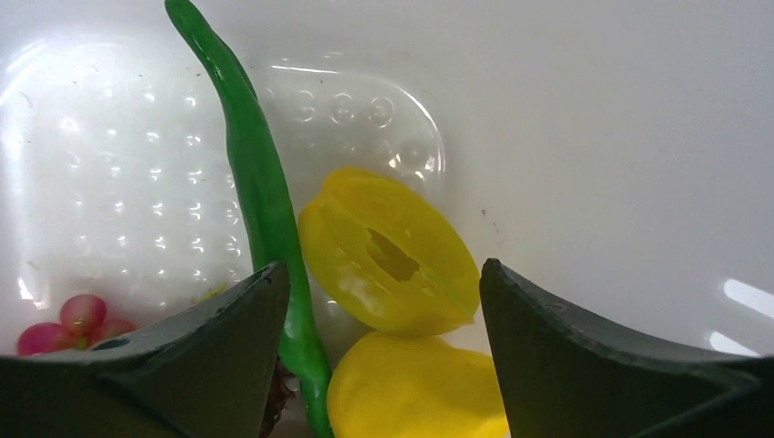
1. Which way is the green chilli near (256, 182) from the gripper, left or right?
left
